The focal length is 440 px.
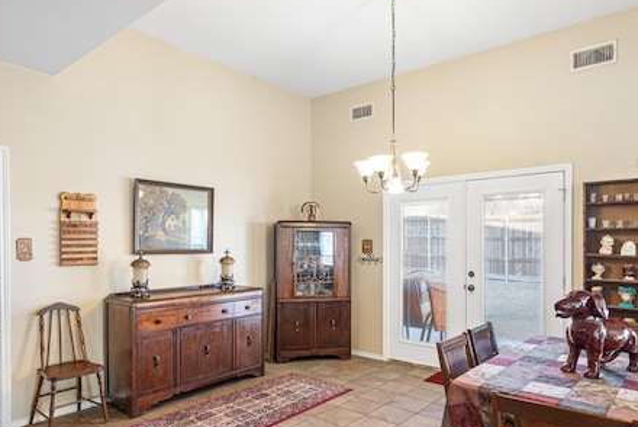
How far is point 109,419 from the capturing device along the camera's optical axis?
3.52 m

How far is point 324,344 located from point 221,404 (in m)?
1.72

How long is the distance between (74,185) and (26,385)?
1647mm

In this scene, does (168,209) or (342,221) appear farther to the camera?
(342,221)

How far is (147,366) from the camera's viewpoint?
3.61m

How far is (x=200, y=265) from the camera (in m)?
4.73

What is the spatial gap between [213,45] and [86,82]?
4.17 feet

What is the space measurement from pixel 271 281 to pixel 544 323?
10.1 feet

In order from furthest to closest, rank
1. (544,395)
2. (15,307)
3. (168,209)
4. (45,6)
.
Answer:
(168,209) → (15,307) → (45,6) → (544,395)

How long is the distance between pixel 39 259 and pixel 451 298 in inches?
154

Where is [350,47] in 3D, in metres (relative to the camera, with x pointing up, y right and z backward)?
(1.66, 0.32, -4.59)

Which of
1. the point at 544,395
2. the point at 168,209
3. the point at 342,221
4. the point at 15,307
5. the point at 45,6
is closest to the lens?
the point at 544,395

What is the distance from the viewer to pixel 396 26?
4176 mm

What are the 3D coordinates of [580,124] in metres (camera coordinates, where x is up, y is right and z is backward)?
(0.79, 2.36, -4.02)

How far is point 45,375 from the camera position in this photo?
10.7ft

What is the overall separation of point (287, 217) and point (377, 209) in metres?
1.18

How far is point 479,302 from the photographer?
178 inches

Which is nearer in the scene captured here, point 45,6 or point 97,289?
point 45,6

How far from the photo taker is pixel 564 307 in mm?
2081

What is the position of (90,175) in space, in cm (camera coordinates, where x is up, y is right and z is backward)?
(32, -197, -390)

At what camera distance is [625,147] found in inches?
149

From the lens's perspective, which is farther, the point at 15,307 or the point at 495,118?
the point at 495,118

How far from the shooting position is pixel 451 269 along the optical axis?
4748 mm
